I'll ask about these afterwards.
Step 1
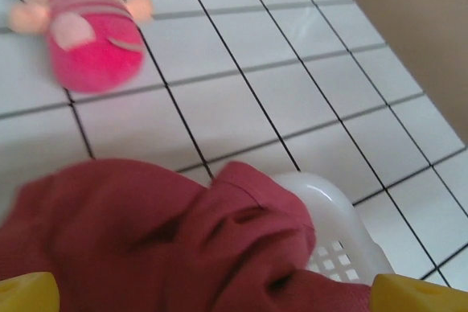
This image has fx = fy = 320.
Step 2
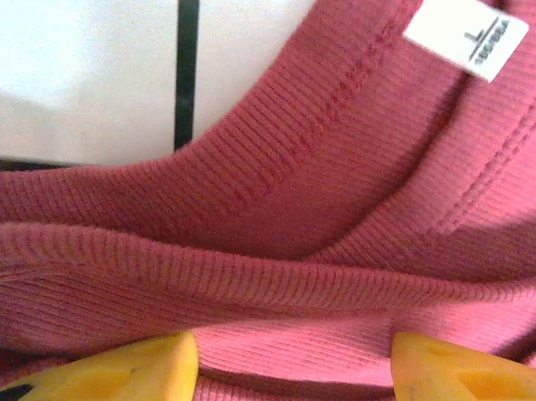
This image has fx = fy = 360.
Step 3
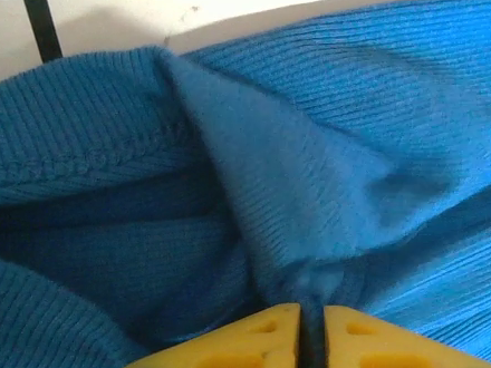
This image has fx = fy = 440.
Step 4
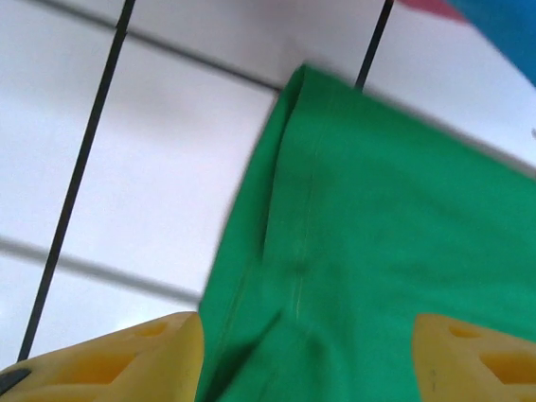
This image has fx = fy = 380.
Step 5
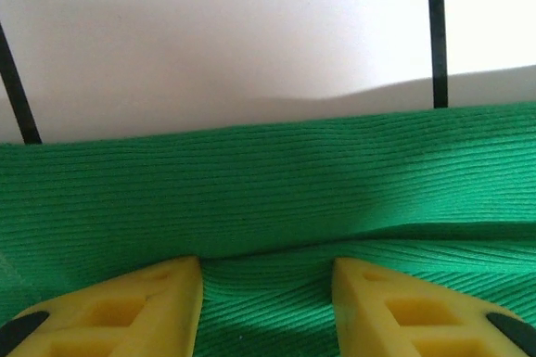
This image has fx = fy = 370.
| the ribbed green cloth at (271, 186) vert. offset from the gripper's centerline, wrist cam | 25 mm up |
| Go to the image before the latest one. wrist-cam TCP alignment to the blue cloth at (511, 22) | 66 mm right, 69 mm up |
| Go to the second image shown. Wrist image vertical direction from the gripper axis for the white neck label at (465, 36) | Up |
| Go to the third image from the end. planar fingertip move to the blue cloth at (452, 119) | 37 mm right, 32 mm up |
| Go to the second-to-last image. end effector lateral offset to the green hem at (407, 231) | 47 mm right |
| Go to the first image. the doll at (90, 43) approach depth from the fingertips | 210 mm |
